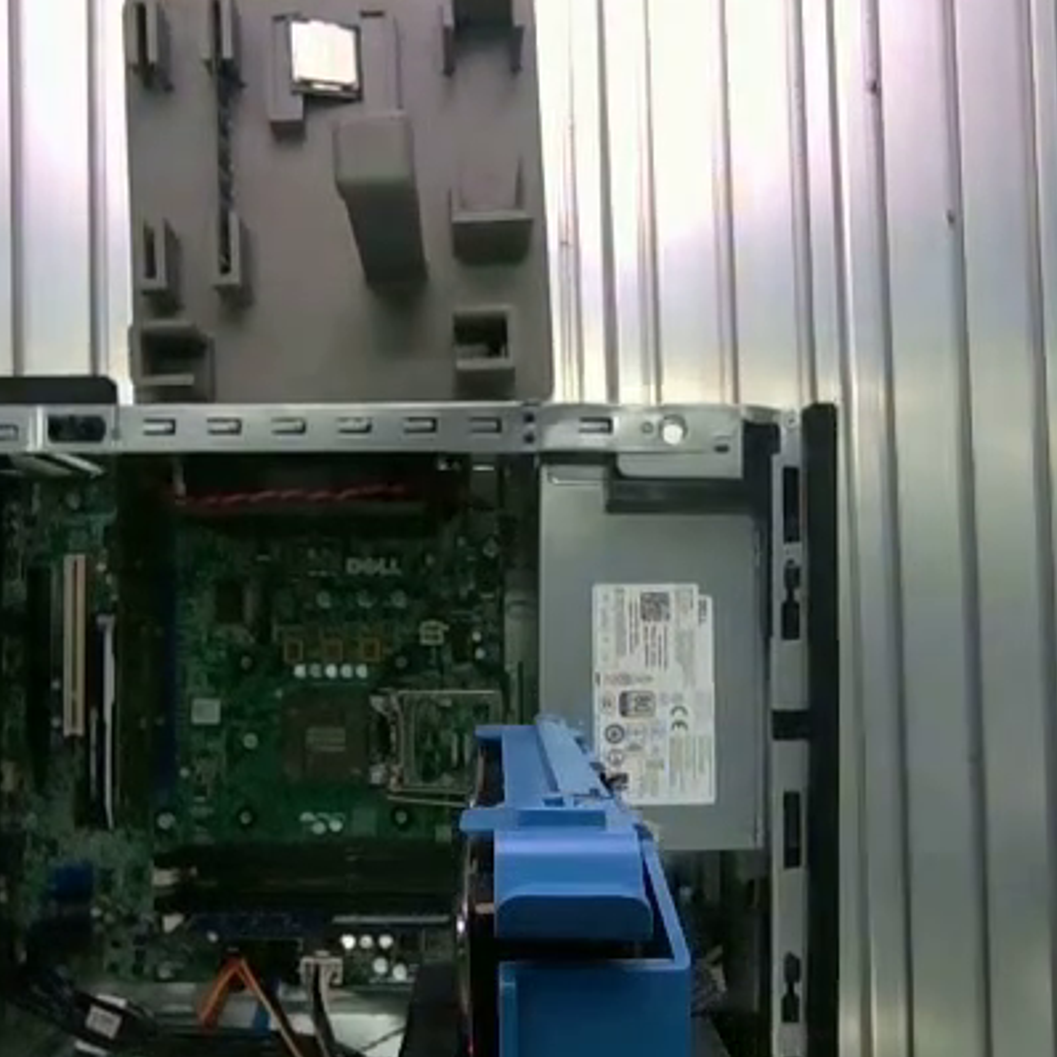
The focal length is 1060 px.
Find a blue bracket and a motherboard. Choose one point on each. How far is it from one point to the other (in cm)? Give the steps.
Blue bracket: at (590, 1021), depth ≈ 11.6 cm
Motherboard: at (261, 662), depth ≈ 50.9 cm
Offset in the image plane ≈ 12.2 cm
Depth offset = 50.9 - 11.6 = 39.3 cm
Total distance = √(offset in the image plane² + depth offset²) = √(12.2² + 39.3²) = 41.2 cm
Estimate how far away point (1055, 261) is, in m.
0.54
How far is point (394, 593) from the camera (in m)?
0.51
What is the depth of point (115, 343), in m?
0.53
